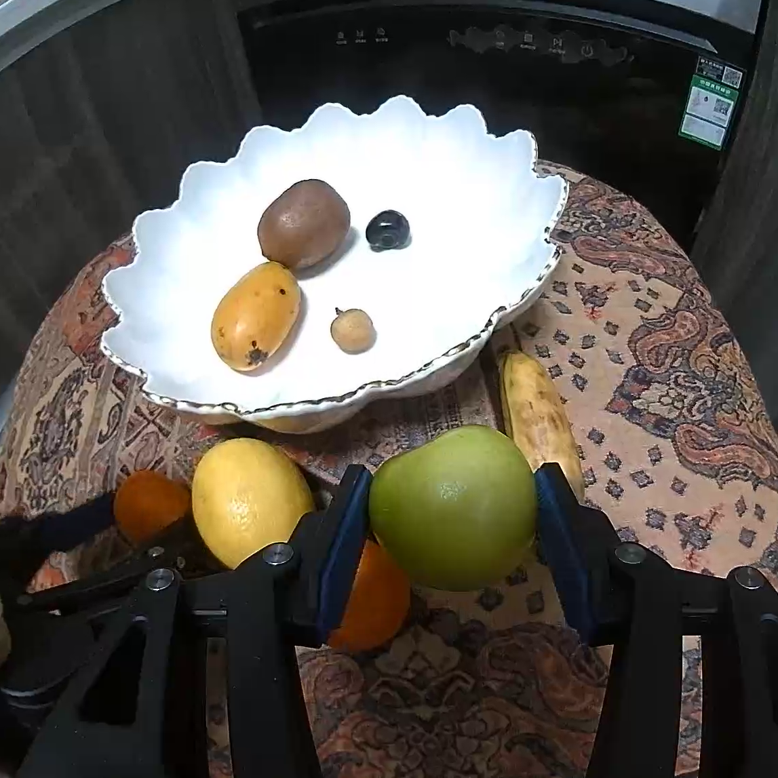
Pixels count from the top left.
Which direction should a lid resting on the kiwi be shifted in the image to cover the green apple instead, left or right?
Right.
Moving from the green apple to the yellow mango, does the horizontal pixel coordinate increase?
No.
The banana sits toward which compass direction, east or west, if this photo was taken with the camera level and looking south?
West.
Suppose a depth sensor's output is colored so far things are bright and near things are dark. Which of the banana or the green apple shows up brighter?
The banana.
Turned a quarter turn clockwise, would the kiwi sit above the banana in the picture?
Yes.
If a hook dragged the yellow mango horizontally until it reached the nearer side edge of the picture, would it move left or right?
Left.
